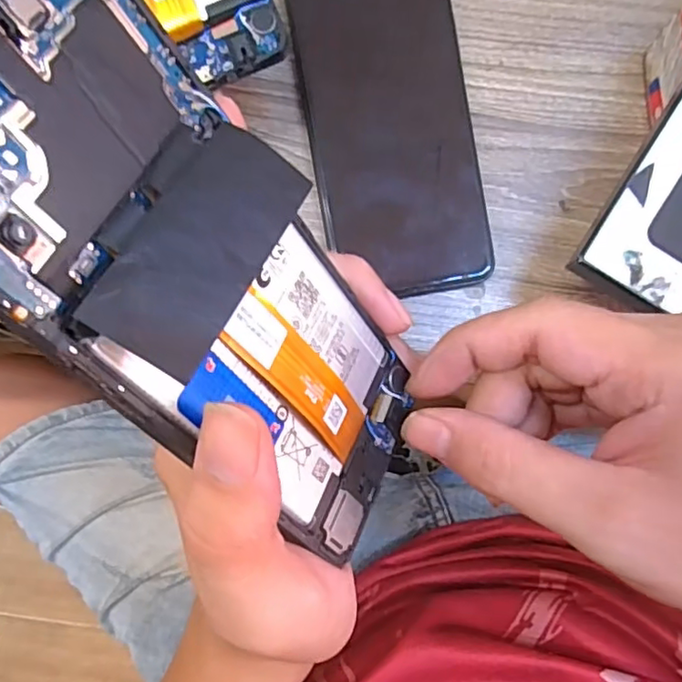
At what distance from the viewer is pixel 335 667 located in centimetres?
34.7

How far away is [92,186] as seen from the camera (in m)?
0.13

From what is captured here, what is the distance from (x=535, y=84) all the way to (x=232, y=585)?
0.27 m

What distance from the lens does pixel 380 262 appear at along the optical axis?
0.953 feet

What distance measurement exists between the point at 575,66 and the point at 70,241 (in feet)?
0.89

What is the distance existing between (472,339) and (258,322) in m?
0.07

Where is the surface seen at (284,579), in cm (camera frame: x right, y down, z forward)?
(-1.4, 6.2, 15.3)

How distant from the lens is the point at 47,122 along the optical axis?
0.12 meters

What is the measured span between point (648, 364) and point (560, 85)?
18.9 cm

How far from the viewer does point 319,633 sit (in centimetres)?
16.7

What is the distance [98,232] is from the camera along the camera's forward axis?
5.11 inches

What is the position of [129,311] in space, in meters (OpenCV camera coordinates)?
(-0.043, -0.006, 0.125)

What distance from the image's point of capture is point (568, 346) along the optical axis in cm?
18.1

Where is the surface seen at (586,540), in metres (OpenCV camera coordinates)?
(0.071, 0.058, 0.173)

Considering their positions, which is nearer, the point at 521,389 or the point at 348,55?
the point at 521,389

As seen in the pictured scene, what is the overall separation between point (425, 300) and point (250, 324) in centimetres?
15.7

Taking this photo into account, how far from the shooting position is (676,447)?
16.5 cm

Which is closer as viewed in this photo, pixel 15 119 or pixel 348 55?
pixel 15 119

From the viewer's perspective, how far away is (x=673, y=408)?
0.17 m

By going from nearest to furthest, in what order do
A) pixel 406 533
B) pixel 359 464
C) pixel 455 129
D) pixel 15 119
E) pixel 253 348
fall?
pixel 15 119
pixel 253 348
pixel 359 464
pixel 455 129
pixel 406 533

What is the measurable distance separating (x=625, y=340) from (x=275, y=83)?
0.21m

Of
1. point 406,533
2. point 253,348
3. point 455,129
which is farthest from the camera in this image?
point 406,533
